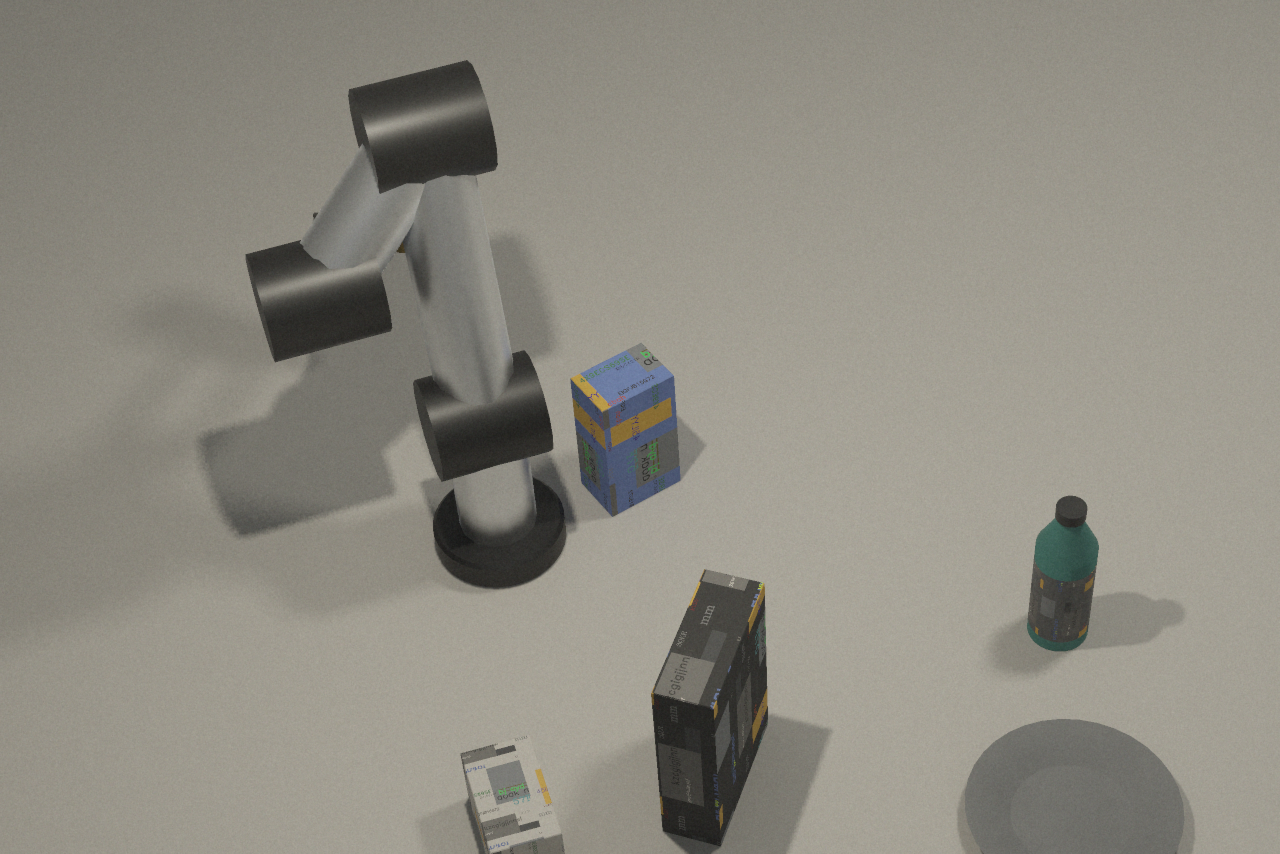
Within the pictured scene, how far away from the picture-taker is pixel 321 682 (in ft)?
7.77

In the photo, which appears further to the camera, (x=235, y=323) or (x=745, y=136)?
(x=745, y=136)

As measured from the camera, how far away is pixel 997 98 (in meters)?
2.96

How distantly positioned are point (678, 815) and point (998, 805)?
306 mm

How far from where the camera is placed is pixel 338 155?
2957 millimetres

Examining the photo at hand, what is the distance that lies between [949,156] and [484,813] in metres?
1.14

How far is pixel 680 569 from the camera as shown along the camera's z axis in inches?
96.32

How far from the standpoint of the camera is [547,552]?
2.44m

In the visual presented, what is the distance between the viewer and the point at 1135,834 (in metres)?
2.18

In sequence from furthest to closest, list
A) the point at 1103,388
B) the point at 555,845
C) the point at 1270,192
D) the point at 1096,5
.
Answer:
1. the point at 1096,5
2. the point at 1270,192
3. the point at 1103,388
4. the point at 555,845

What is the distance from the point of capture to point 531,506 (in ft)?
7.97

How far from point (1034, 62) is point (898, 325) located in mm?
528

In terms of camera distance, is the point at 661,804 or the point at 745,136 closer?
the point at 661,804

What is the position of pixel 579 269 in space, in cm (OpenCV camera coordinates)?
(-7.3, -18.9, 278.2)

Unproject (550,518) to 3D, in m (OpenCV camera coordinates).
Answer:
(-0.095, 0.097, 2.460)

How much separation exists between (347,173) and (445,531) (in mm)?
442

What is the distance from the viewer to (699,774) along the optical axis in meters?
2.13
